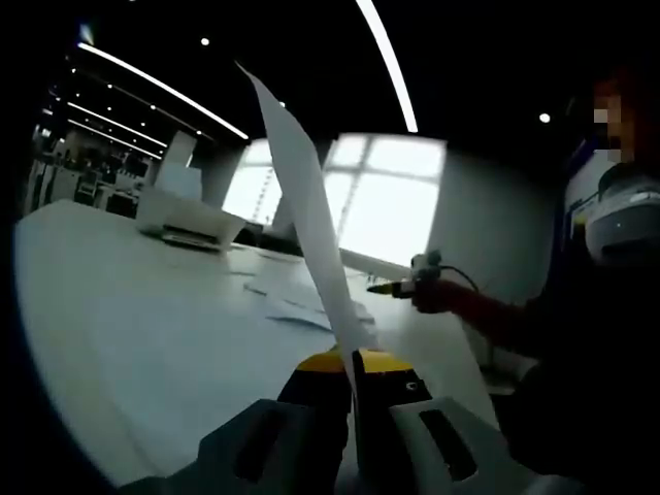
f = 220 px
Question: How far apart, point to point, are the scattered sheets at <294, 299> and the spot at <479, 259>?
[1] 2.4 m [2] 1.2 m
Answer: 1

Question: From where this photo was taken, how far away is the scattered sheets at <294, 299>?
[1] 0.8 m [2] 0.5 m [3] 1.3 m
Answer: 2

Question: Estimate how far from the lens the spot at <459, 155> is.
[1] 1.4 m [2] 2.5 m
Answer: 2

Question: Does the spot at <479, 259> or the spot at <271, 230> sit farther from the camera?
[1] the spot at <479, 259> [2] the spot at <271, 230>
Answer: 2

